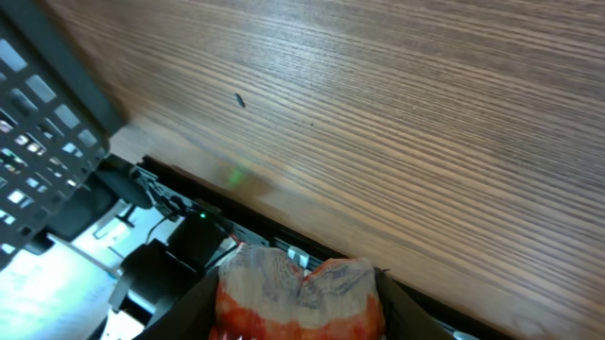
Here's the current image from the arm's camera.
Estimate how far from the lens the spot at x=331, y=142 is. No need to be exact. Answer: Around 9 inches.
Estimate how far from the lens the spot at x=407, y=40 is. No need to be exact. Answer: Around 6 inches.
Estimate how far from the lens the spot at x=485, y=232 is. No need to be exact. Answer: Around 8 inches.
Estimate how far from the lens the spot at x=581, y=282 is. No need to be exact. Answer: Around 8 inches.
